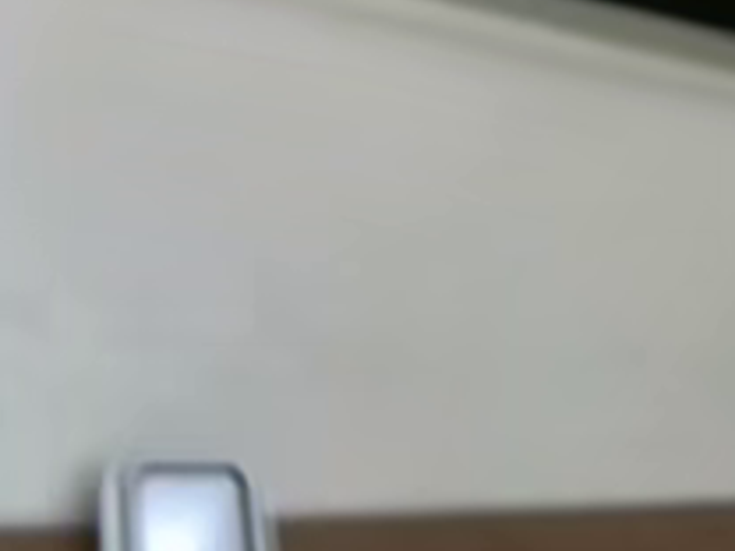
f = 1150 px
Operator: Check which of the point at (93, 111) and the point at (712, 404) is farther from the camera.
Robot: the point at (712, 404)
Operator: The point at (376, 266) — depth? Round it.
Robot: 68 cm
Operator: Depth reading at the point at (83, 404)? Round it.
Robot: 67 cm
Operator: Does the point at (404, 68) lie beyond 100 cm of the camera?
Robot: no
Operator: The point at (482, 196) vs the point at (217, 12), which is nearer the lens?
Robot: the point at (217, 12)
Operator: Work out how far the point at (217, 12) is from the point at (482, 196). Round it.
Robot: 19 cm
